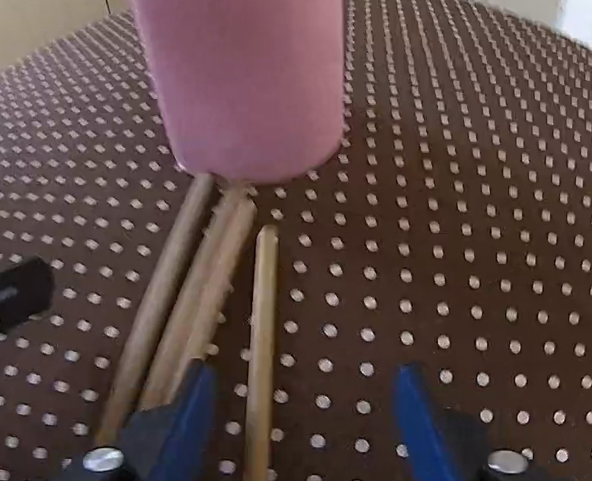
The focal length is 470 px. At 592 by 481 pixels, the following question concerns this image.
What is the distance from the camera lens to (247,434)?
122 mm

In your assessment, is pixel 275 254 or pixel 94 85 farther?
pixel 94 85

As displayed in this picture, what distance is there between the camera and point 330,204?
7.06 inches

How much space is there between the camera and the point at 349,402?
128mm

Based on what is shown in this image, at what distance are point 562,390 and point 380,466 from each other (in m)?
0.061

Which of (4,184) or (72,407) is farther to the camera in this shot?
(4,184)

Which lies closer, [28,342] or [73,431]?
[73,431]

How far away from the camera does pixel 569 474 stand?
105 millimetres

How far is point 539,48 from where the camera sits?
27.2cm

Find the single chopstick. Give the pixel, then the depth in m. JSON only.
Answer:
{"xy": [259, 406], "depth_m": 0.126}

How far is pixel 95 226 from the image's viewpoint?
0.180 m

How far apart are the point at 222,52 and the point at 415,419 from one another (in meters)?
0.124

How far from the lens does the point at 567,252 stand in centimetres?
15.6

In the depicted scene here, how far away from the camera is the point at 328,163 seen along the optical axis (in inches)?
7.69

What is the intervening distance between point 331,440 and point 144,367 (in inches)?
2.39

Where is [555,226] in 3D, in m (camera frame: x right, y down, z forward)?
(0.102, -0.006, 0.165)

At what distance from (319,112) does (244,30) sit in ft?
0.163

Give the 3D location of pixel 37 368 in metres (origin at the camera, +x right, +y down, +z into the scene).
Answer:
(-0.088, 0.043, 0.138)
